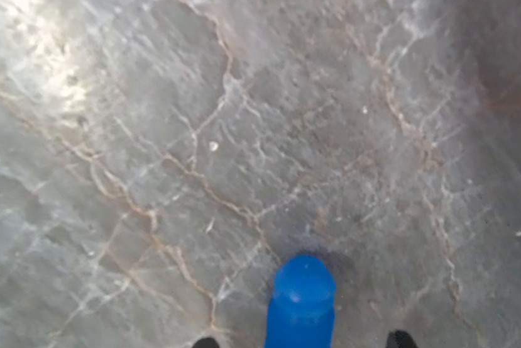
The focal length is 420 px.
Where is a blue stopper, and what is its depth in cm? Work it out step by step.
Location: (295, 338)
Edges: (268, 312), (334, 320)
Apparent size = √((334 - 268)² + (320 - 312)²) = 66 px
Actual size ≈ 1.5 cm
Depth = focal length · actual size / apparent size = 420 · 1.5 / 66 = 9.5 cm
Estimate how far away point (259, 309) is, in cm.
10.6
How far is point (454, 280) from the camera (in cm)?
10.8
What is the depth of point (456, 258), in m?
0.11
